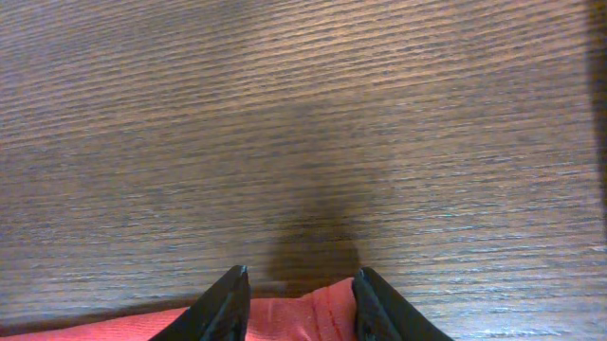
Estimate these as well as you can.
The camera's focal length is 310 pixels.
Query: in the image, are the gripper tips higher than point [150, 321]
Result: yes
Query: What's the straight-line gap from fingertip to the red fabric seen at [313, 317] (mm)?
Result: about 13 millimetres
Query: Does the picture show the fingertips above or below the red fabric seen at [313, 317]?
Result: above
